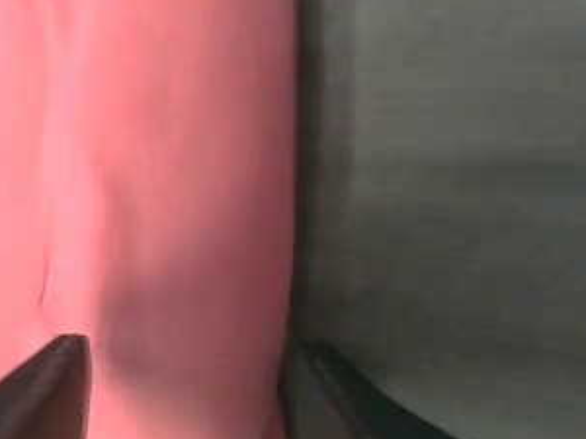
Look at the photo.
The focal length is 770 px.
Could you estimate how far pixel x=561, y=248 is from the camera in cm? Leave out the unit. 12.2
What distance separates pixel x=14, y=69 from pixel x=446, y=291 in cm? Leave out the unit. 10.4
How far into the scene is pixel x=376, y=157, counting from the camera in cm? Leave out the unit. 13.5
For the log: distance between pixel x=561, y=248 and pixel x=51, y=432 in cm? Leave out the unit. 8.2
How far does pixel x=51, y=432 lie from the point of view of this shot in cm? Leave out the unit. 10.7
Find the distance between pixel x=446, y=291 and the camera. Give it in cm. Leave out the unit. 13.4
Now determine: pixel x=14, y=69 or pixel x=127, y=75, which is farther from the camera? pixel x=14, y=69
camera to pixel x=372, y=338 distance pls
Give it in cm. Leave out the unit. 14.4
